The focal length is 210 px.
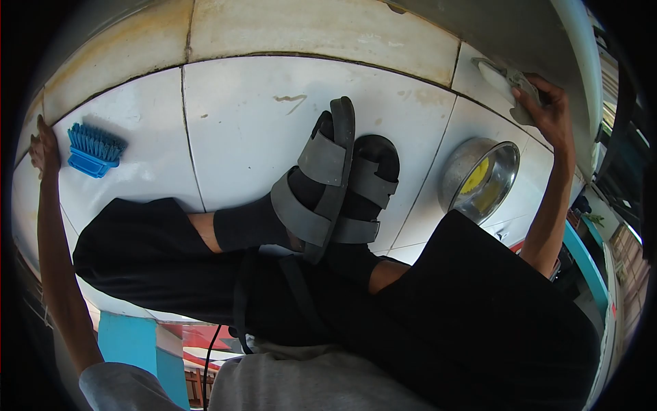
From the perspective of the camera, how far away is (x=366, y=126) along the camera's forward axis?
0.909 ft

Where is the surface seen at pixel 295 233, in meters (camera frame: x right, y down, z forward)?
(-0.051, 0.030, 0.275)

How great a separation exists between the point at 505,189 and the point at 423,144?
268 mm

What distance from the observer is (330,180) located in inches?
8.36

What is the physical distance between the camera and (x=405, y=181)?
1.220 ft

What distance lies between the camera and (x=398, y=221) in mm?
468

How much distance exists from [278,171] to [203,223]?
13.4 cm

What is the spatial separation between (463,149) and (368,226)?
222 mm

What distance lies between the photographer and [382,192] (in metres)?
0.30

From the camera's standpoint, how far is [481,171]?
0.36m

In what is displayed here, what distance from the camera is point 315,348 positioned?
10.24 inches

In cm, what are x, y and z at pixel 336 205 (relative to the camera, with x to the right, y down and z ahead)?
(0.3, -0.6, 23.7)

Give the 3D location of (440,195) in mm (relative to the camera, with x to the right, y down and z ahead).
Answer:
(208, -31, 375)

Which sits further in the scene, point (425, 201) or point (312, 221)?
point (425, 201)

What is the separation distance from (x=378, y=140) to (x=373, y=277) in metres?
0.19

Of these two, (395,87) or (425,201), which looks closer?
(395,87)

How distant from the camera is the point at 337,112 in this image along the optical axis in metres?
0.18

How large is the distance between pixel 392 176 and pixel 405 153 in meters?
0.05

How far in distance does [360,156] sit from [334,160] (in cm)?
10.0

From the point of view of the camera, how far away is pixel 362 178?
28.7cm
